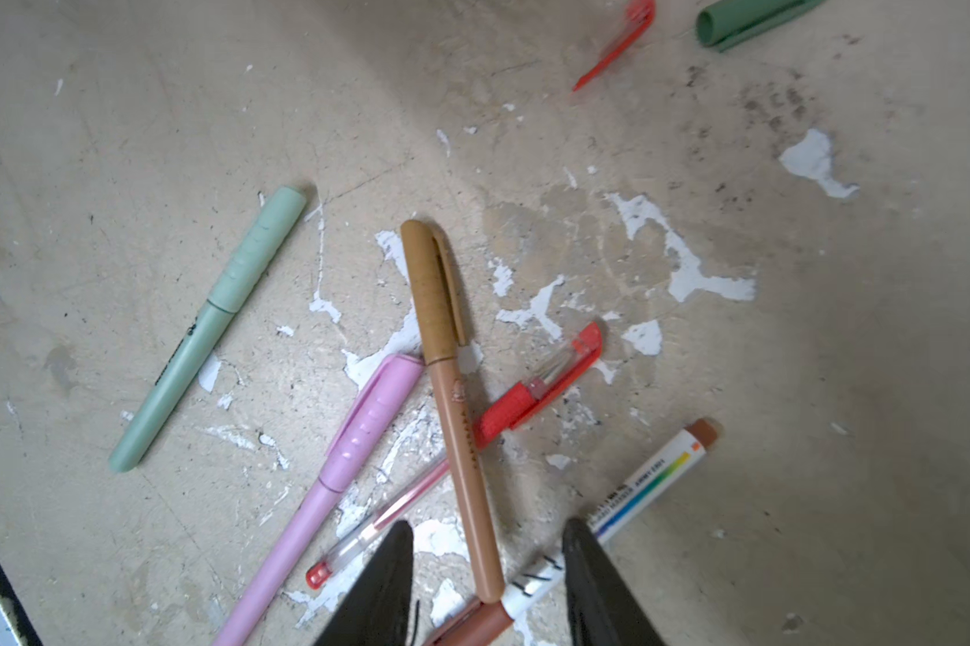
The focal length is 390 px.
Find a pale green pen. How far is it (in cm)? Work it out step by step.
Location: (214, 327)
Endpoints: (114, 470), (297, 189)
Size in pixels = √((297 − 114)² + (470 − 189)²) = 335 px
Actual size ≈ 13.7 cm
Depth = focal length × actual size / size in pixels = 390 × 13.7 / 335 = 15.9 cm
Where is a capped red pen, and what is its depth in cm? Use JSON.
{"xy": [532, 392], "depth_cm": 15.2}
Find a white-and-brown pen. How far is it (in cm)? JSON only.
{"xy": [645, 476], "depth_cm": 14.5}
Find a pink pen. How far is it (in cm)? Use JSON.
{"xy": [321, 488], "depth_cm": 15.3}
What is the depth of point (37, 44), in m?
0.202
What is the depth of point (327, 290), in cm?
17.4
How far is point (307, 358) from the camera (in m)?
0.172
